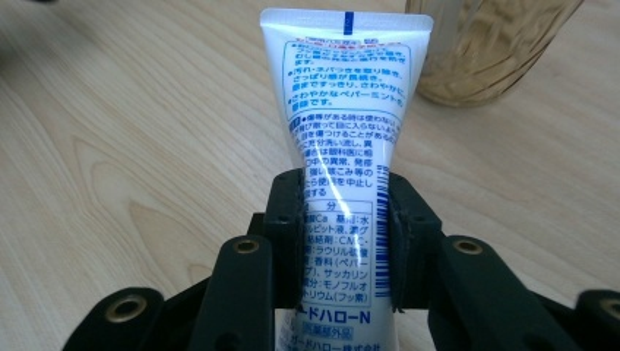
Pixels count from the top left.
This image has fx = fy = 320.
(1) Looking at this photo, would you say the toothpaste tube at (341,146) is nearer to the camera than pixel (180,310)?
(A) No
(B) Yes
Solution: A
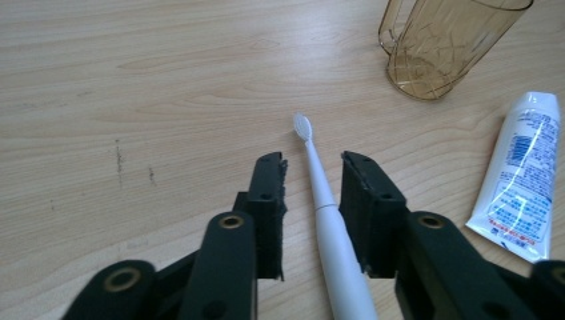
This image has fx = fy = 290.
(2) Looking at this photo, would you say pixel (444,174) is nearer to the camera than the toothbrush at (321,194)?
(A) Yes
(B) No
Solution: B
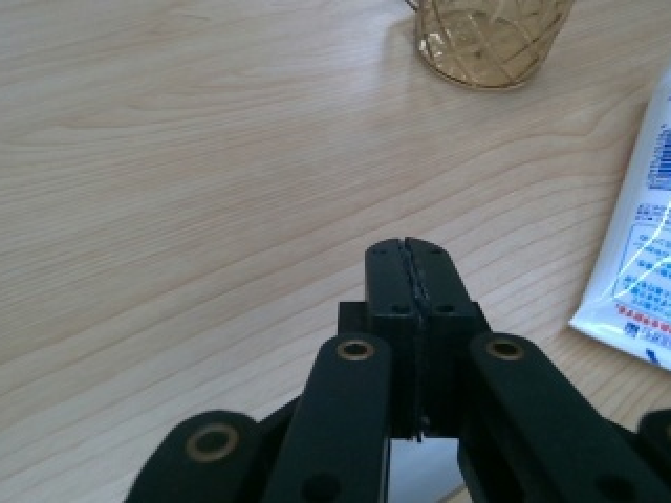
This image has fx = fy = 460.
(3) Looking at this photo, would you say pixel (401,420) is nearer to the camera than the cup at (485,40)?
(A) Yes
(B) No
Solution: A
